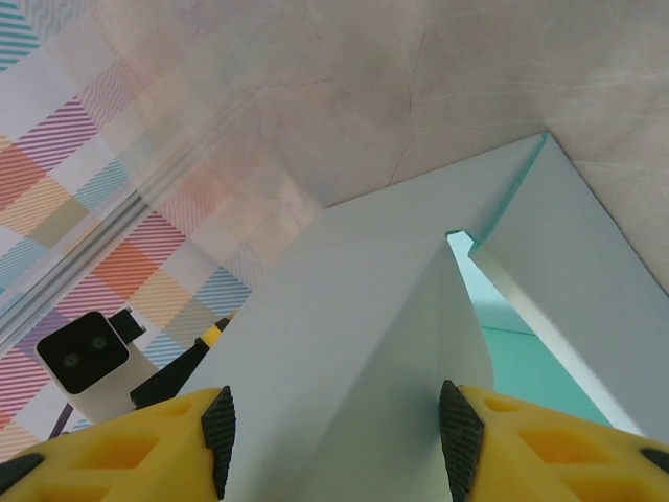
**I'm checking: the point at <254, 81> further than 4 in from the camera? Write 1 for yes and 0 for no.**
1

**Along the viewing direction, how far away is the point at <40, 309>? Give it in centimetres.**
That's 72.6 cm.

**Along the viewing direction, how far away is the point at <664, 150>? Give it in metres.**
About 0.091 m from the camera.

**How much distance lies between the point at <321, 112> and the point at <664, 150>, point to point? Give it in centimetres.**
About 11.3 cm, straight-line.

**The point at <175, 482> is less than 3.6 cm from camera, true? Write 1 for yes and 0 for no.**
0

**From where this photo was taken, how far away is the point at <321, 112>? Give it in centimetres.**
The camera is 16.5 cm from the point at <321, 112>.

